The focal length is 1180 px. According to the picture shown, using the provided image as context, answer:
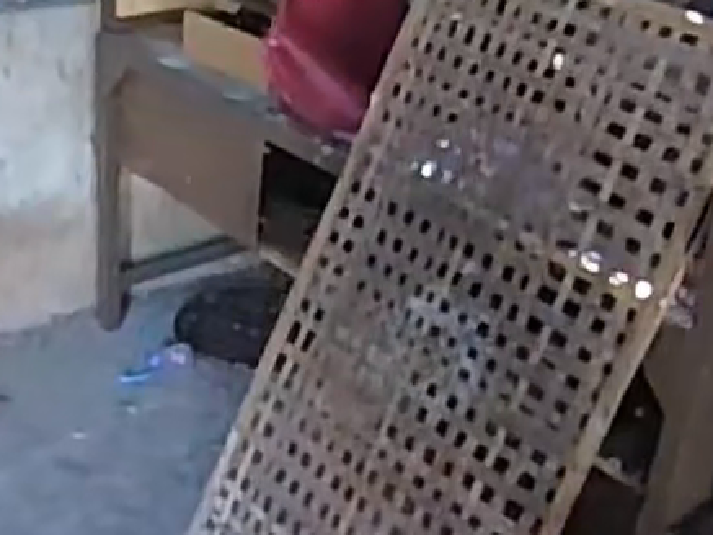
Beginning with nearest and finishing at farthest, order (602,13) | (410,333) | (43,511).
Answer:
1. (602,13)
2. (410,333)
3. (43,511)

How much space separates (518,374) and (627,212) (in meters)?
0.271

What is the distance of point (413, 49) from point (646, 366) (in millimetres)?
578

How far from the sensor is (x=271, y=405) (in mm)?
1870

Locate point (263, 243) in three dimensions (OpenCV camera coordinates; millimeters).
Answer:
(-170, -44, 2175)

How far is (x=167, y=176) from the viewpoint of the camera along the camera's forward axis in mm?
2300

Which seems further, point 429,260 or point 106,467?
point 106,467

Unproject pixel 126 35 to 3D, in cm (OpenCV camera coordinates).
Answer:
(-43.8, -44.3, 224.0)

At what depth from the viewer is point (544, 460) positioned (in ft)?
5.238

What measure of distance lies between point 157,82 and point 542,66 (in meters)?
0.899

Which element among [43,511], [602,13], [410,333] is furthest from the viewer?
[43,511]

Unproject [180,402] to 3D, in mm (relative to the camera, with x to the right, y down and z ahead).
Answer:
(-349, 265, 2363)

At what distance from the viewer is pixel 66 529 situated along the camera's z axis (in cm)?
208.1

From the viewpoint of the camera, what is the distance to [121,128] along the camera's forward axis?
7.679 ft

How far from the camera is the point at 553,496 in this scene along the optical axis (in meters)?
1.586

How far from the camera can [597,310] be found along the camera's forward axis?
1557 millimetres

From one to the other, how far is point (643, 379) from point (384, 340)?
0.395m

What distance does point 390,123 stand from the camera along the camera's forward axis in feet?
5.829

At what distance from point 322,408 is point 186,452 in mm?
487

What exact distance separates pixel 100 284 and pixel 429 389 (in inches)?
42.09

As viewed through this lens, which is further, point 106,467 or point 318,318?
point 106,467

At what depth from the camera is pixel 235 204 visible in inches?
88.11
